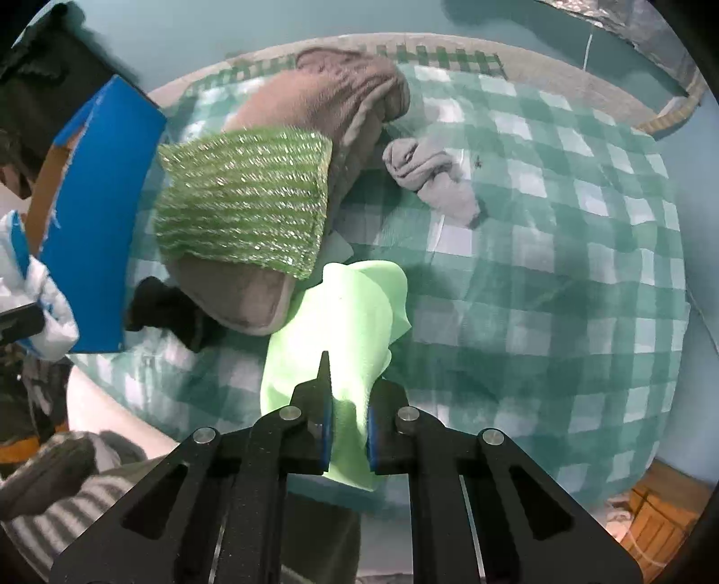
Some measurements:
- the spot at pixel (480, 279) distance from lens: 16.0 centimetres
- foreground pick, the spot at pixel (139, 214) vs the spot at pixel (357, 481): the spot at pixel (357, 481)
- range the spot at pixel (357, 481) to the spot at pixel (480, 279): 13.4 centimetres
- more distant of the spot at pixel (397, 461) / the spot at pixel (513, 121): the spot at pixel (513, 121)
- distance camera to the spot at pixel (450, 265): 16.5 centimetres
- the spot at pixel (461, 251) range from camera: 16.5 centimetres
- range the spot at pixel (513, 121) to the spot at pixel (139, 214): 36.7 centimetres
